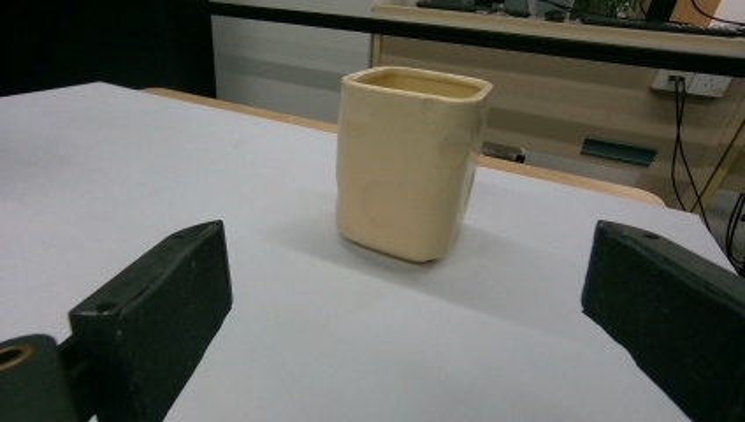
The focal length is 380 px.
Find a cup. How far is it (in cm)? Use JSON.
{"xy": [410, 109], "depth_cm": 20.2}
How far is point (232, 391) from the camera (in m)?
0.165
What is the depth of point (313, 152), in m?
0.416
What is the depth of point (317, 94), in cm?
161.2
